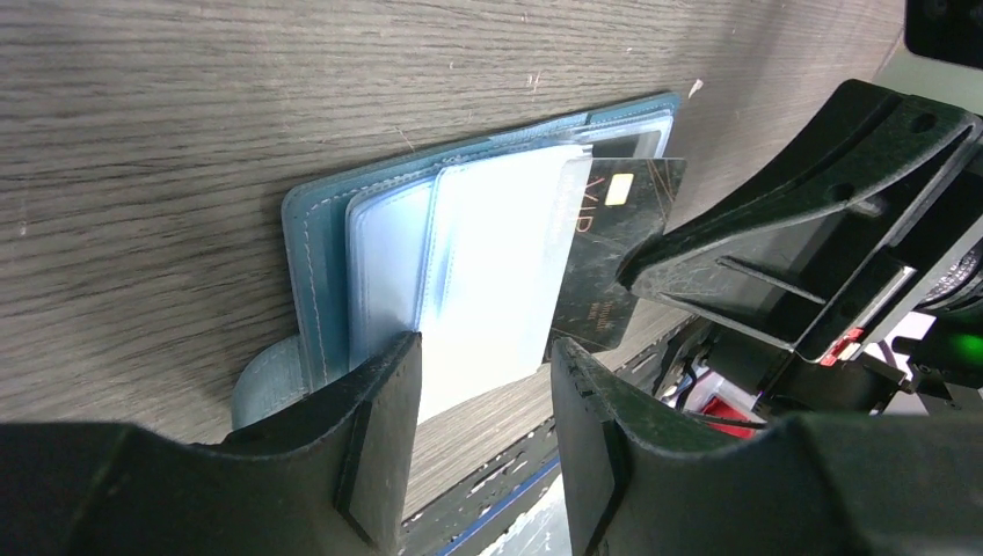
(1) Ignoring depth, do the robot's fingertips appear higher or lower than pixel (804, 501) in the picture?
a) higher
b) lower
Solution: a
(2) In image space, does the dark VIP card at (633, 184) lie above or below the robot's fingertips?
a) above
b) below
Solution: a
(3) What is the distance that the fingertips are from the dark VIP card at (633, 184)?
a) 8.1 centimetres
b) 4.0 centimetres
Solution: a
